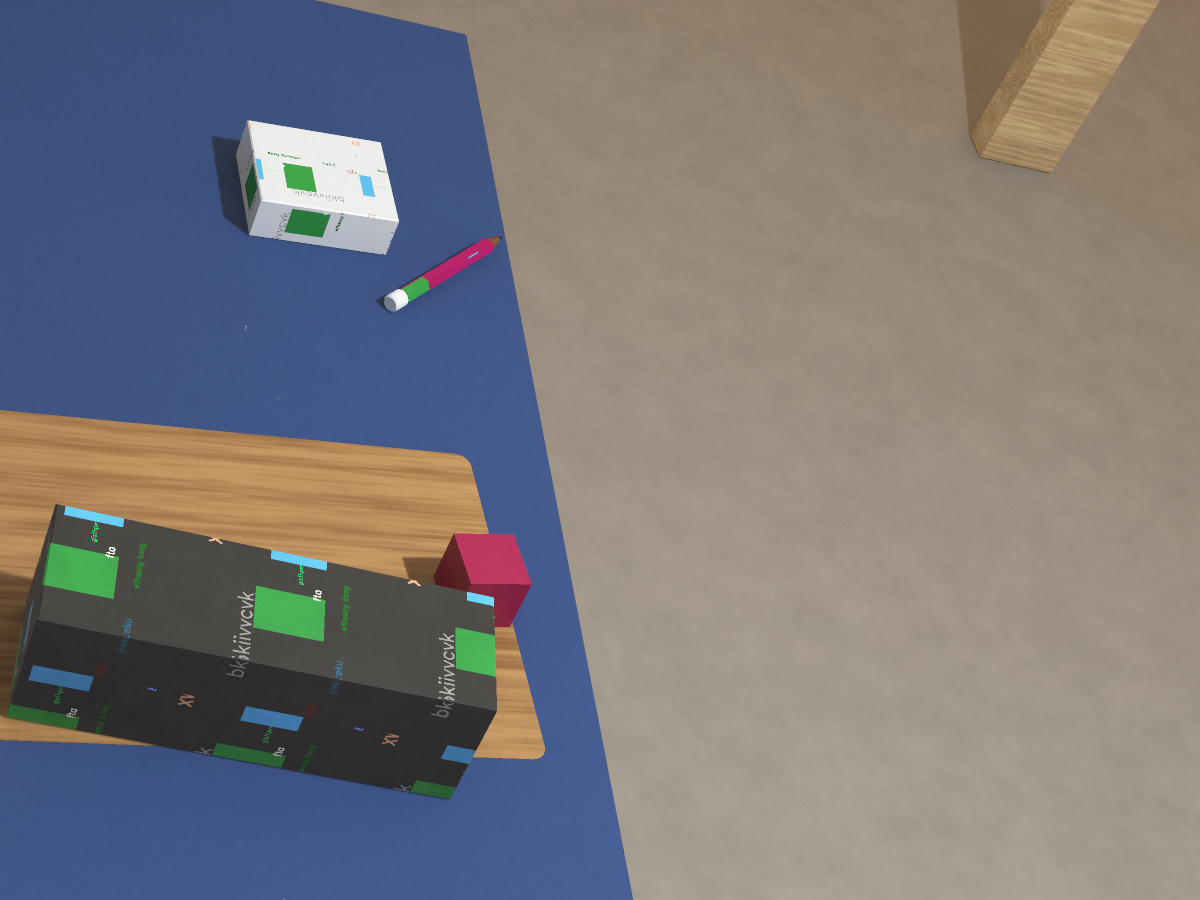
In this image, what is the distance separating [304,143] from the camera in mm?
1326

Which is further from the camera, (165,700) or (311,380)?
(311,380)

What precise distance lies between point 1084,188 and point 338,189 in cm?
205.9

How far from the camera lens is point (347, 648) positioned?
1.003 m

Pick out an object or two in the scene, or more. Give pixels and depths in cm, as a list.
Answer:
- cube (486, 571): 112.1 cm
- pencil (439, 274): 131.5 cm

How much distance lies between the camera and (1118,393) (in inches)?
111.58

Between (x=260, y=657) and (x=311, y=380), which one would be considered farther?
(x=311, y=380)

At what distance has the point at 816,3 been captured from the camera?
10.737ft

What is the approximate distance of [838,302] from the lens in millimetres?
2748

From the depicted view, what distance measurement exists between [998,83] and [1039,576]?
3.441 feet

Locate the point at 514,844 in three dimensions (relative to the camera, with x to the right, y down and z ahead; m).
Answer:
(-0.040, 0.184, 1.049)

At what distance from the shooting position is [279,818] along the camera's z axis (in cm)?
101.0

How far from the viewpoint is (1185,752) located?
238.9cm

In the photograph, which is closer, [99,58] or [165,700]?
[165,700]

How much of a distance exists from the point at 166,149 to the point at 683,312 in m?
1.344

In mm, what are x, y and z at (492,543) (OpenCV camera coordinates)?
(-54, 47, 1137)

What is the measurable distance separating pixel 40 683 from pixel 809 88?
2258mm

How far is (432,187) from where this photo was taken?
1390 millimetres
